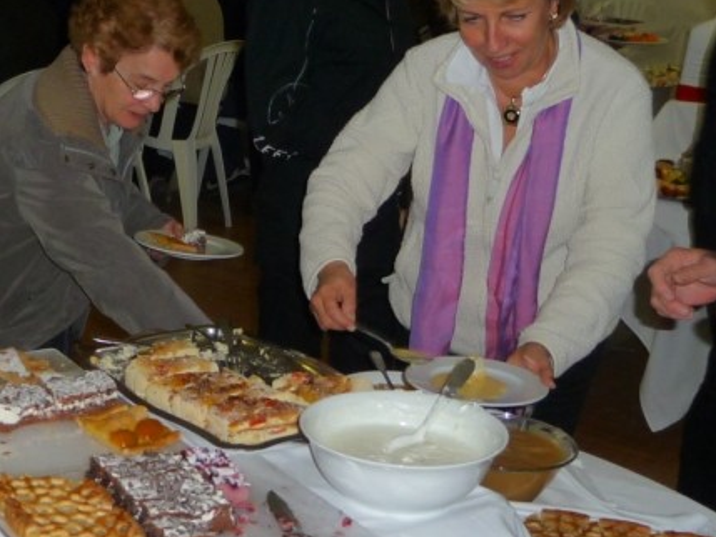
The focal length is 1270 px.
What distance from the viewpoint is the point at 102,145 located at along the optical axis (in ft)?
8.80

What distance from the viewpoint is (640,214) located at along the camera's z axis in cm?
244

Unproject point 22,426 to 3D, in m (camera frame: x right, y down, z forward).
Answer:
(-0.51, 0.24, 1.88)

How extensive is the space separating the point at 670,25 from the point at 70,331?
6.32 m

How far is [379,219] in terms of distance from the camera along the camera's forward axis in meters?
3.43

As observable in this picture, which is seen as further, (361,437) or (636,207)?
(636,207)

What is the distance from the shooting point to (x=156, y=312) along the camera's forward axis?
2574mm

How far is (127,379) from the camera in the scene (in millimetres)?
2070

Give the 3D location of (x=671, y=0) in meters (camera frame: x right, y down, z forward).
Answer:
(1.95, -1.68, 8.46)

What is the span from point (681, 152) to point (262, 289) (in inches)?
93.6

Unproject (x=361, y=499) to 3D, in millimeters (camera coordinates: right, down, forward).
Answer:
(4, 310, 1696)

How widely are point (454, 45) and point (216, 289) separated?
376cm

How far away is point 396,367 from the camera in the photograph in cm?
297

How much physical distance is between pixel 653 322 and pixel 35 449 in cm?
327

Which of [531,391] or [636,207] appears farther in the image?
[636,207]

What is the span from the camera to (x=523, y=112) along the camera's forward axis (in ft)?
8.07

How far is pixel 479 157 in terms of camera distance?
8.23 ft

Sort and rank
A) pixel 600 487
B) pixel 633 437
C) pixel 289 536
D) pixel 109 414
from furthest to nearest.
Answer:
pixel 633 437 > pixel 600 487 > pixel 109 414 > pixel 289 536

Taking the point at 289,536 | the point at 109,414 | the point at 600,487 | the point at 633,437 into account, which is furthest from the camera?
the point at 633,437

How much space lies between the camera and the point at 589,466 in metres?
2.40

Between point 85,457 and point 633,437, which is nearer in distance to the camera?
point 85,457

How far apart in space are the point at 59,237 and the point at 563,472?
1.11 metres

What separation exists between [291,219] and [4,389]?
1624 mm
